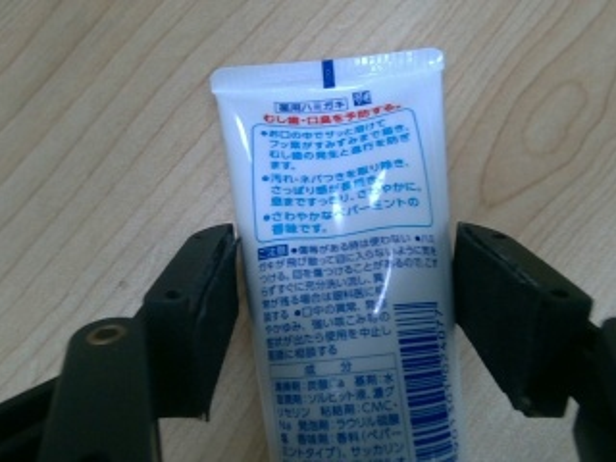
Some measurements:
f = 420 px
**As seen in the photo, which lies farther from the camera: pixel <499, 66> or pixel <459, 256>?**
pixel <499, 66>

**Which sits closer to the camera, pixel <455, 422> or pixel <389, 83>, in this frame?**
pixel <455, 422>

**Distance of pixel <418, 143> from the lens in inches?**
4.0 inches

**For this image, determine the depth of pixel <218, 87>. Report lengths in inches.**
4.4 inches

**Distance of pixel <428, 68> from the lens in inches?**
4.4 inches

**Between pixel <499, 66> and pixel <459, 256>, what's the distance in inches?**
2.5 inches

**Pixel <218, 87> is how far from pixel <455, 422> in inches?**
3.9 inches

